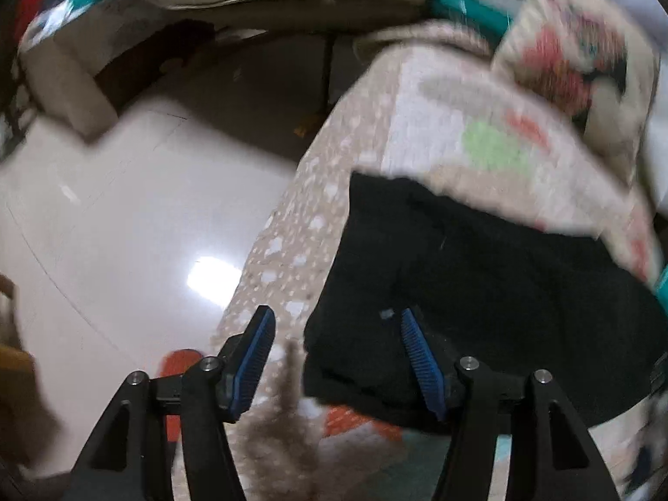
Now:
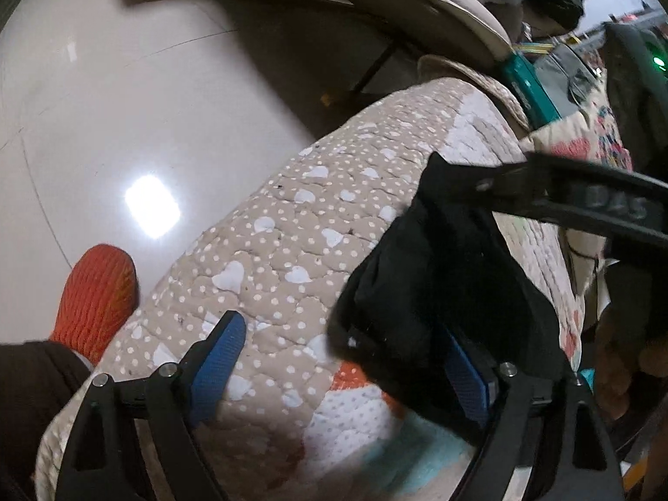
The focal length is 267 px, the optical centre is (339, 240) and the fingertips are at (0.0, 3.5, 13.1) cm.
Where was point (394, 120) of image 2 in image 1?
[334, 143]
